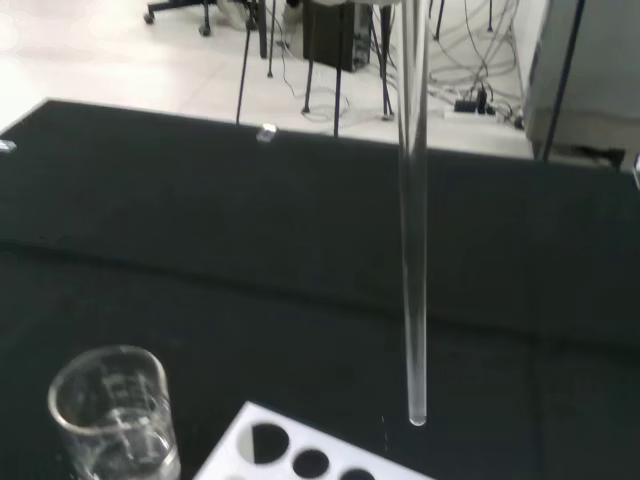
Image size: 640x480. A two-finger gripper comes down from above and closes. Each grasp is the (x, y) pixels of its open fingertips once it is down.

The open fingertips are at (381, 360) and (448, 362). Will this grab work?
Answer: Yes

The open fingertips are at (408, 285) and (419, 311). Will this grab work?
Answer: No

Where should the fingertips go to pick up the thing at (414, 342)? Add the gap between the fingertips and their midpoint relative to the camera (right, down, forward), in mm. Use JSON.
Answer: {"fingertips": [[391, 325], [437, 325]], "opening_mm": 38, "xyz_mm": [76, 70, 508]}

